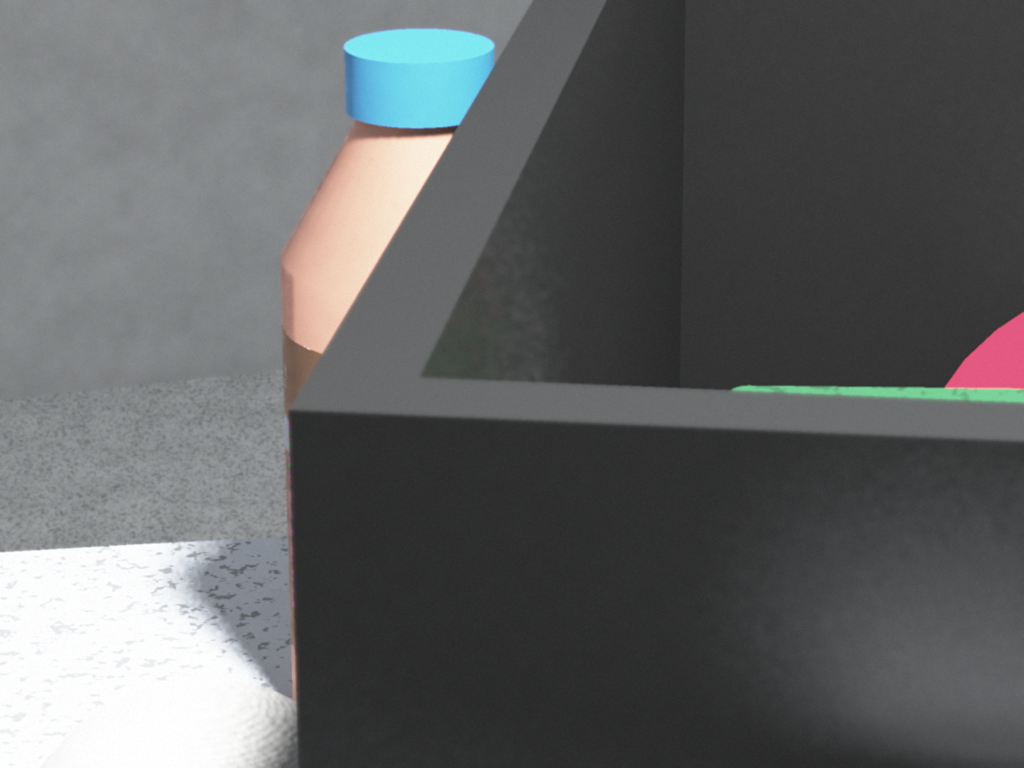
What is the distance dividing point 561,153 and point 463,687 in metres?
0.151

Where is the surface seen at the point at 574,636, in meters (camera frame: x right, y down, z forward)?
(0.007, 0.028, 0.359)

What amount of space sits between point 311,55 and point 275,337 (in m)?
0.320

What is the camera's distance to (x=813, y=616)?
0.354m

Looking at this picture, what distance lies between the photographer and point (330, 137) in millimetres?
3487

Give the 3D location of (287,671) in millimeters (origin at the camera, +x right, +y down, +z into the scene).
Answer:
(-49, 63, 699)

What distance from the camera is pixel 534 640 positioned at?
0.360m

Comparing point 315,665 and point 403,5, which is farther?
point 403,5

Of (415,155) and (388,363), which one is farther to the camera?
(415,155)

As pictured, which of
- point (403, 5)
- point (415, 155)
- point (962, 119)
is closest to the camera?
point (415, 155)

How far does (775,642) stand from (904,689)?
0.050ft

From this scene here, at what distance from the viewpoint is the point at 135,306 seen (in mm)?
3477

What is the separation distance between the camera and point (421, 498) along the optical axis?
0.356 meters

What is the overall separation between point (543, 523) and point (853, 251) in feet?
1.302

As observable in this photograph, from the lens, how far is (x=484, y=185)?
1.448ft

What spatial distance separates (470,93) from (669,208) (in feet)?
0.288

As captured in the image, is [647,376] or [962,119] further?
[962,119]

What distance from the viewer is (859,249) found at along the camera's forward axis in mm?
741

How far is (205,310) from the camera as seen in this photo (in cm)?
350.4

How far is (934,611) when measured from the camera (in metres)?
0.352

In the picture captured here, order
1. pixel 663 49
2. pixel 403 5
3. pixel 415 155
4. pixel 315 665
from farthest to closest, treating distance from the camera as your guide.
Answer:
pixel 403 5, pixel 663 49, pixel 415 155, pixel 315 665

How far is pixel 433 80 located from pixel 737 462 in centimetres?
28.9

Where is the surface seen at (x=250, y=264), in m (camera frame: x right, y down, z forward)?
(-0.287, -0.131, 3.503)
